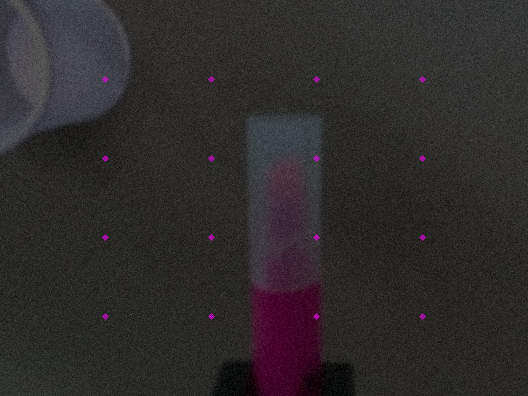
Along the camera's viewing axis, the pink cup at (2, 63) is 43.1 cm out.
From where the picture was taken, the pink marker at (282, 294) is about 14.5 cm away.
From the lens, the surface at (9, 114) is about 41.1 cm away.
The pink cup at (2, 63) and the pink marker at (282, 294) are 34.4 cm apart.
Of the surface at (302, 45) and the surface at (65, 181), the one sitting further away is the surface at (65, 181).
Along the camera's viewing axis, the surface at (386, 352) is 42.6 cm out.
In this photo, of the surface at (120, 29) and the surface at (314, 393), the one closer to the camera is the surface at (314, 393).
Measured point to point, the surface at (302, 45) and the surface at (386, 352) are 19.2 cm apart.
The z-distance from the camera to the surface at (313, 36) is 38.9 cm.
